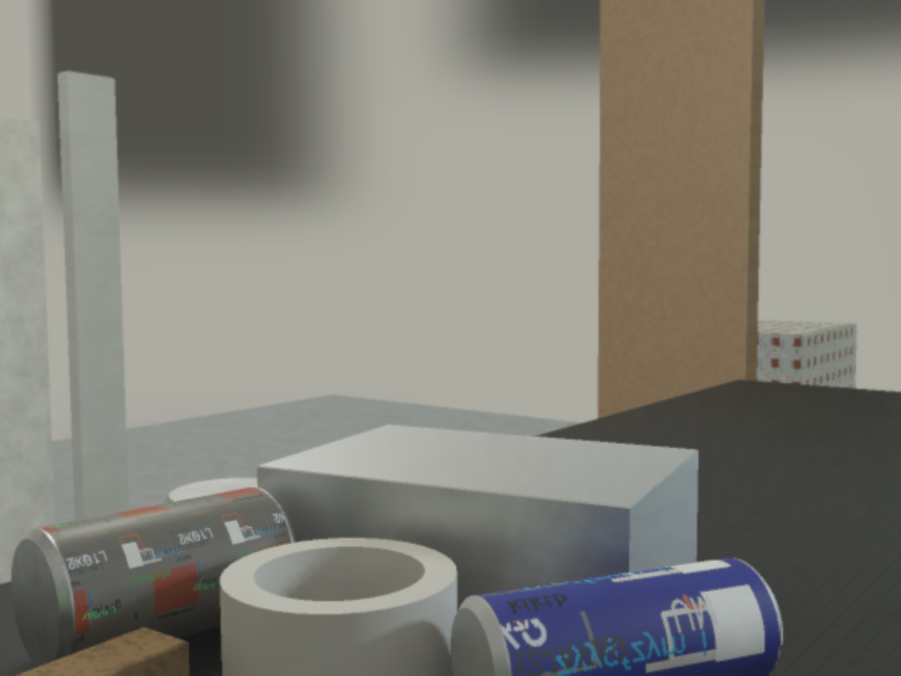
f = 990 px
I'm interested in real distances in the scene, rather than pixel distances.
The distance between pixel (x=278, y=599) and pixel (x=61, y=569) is 10.0cm.
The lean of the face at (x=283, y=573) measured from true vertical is 0 deg.
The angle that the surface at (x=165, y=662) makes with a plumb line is 0 deg.
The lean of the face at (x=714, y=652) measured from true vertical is 0 deg.
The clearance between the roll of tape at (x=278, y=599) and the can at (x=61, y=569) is 1.2cm.
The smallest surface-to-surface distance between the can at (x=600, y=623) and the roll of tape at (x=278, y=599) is 0.6cm.
